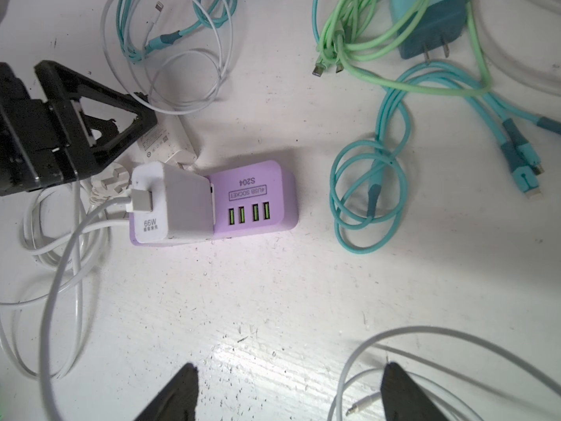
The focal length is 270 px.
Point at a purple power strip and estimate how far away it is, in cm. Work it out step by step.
Pixel: (255, 190)
Edges: (249, 165), (257, 233)
Span in the image = √((257 − 249)² + (233 − 165)²) = 68 px
Physical span ≈ 5.2 cm
Depth = focal length × physical span ÷ span in the image = 270 × 5.2 ÷ 68 = 20.6 cm
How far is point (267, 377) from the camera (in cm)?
22.4
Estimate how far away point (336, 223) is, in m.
0.205
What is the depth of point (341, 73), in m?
0.223
